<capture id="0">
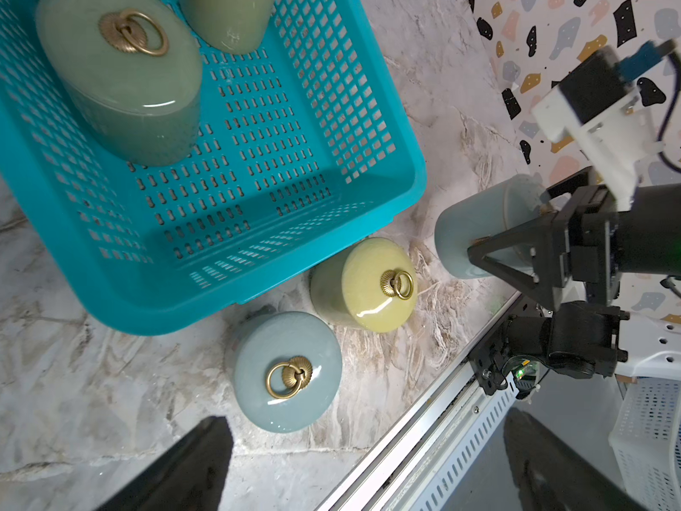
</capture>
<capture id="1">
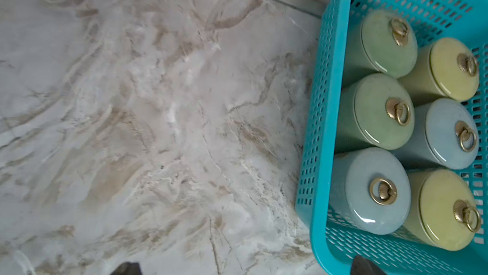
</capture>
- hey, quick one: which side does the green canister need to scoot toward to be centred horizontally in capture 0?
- Right.
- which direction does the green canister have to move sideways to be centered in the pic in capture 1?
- Left.
